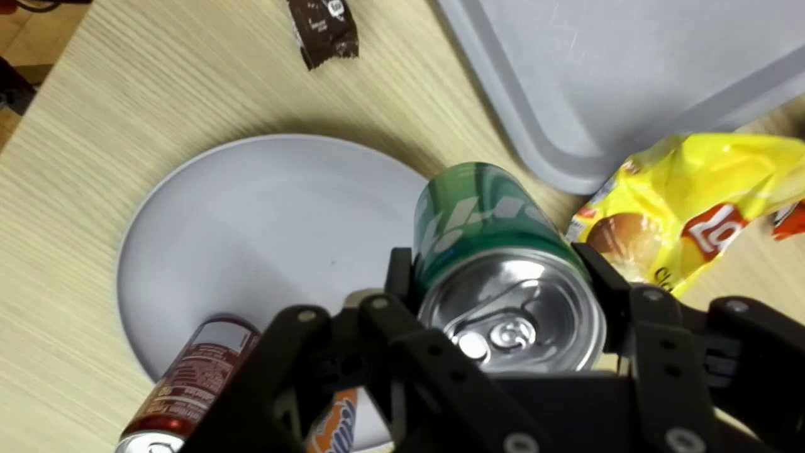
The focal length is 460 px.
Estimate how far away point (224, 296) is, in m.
0.331
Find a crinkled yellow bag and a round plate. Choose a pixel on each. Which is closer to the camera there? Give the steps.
Crinkled yellow bag: at (686, 192), depth ≈ 24.5 cm
Round plate: at (266, 228), depth ≈ 31.2 cm
Comparison: 24.5 < 31.2
Closer: crinkled yellow bag
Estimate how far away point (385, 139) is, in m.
0.293
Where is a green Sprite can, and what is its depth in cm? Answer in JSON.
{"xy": [501, 279], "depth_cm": 13.4}
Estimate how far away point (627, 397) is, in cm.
8.7
